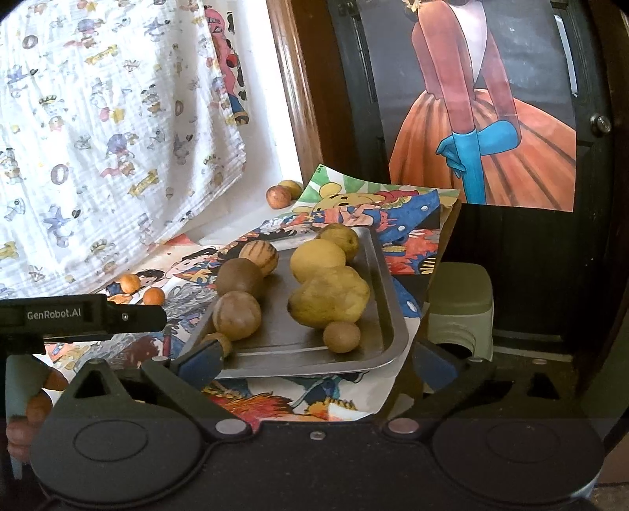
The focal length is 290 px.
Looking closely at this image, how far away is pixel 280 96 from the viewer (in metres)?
0.700

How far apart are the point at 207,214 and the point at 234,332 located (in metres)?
0.449

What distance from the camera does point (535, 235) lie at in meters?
0.707

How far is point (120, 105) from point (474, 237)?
0.978 m

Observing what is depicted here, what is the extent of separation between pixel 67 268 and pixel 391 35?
3.209 ft

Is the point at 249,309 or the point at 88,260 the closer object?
the point at 249,309

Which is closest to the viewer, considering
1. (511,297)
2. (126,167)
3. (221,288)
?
(221,288)

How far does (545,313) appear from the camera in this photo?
0.790 metres

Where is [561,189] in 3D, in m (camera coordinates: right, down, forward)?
(0.698, -0.233, 0.599)

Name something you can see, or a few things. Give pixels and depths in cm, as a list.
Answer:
- striped round fruit [237, 315]: 26.7 cm
- green stool [460, 299]: 68.8 cm
- metal tray [291, 348]: 25.4 cm
- reddish apple [278, 197]: 71.5 cm
- big pear [330, 297]: 24.3 cm
- yellow lemon [317, 256]: 31.8 cm

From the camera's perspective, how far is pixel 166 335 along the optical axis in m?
0.290

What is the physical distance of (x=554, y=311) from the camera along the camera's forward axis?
2.507 feet

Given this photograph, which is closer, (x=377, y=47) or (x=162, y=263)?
(x=162, y=263)

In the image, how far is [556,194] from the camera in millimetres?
615

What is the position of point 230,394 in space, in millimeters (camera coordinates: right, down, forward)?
(-68, 98, 213)

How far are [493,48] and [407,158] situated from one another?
1.489 ft

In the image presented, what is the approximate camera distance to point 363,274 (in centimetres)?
34.3

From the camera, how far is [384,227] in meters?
0.441
